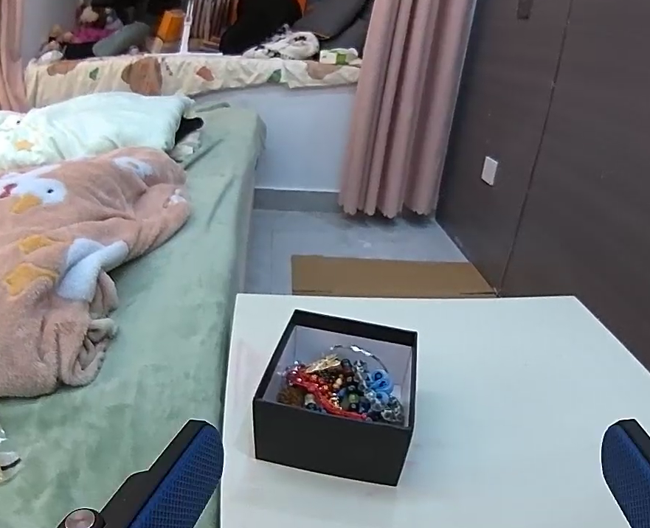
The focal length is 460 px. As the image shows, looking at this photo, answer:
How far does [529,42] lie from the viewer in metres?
1.261

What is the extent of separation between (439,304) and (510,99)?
1178 millimetres

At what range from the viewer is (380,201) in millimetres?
1913

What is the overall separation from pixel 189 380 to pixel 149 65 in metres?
1.698

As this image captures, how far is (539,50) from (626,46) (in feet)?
1.349

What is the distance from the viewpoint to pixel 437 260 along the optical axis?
66.22 inches

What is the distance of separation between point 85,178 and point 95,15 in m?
2.233

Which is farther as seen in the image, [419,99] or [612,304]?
[419,99]

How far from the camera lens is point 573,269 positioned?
3.460ft

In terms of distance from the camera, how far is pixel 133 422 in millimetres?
324

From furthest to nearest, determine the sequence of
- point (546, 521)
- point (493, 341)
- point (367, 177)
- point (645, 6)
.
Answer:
point (367, 177) → point (645, 6) → point (493, 341) → point (546, 521)

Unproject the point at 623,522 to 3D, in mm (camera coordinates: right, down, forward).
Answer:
(212, 192, 241)

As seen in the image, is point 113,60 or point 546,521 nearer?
point 546,521

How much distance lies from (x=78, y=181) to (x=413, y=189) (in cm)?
154.7

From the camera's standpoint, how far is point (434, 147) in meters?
1.815

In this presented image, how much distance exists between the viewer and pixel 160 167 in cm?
77.9

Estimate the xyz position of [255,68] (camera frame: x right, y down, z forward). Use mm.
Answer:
(-308, -792, 1732)

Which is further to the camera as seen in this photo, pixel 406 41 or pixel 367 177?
pixel 367 177

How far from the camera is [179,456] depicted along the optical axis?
0.090 m

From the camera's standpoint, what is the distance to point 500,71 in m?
1.456

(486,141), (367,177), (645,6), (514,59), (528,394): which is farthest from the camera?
(367,177)

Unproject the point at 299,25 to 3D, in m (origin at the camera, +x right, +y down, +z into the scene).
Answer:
(-0.171, -1.174, 2.034)

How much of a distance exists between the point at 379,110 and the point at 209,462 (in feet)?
5.723
